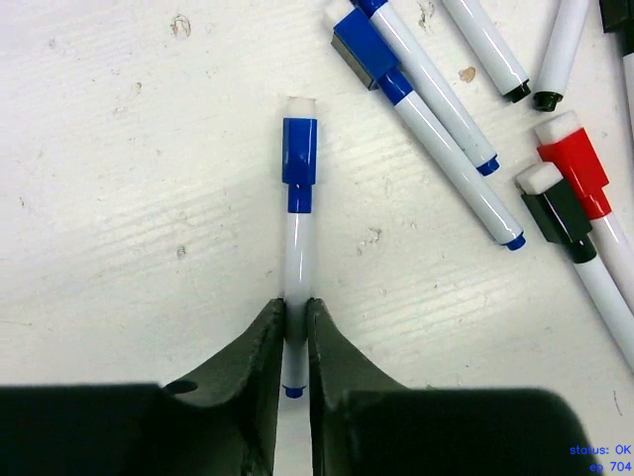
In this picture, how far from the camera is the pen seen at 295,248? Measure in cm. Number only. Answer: 14.5
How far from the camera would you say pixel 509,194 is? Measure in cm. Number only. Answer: 15.0
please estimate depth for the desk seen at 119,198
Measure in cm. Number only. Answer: 14.4
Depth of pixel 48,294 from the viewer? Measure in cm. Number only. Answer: 14.7
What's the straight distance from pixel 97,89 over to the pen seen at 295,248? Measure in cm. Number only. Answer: 9.3
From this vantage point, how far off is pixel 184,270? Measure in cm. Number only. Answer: 14.8
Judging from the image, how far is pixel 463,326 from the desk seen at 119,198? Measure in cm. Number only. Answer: 14.3
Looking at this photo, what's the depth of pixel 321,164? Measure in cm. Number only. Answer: 14.6
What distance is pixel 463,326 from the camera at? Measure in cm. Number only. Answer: 15.5
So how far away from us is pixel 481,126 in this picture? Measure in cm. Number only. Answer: 14.7
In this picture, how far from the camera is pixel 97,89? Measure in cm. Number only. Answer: 14.0
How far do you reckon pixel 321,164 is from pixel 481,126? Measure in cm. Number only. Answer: 6.3
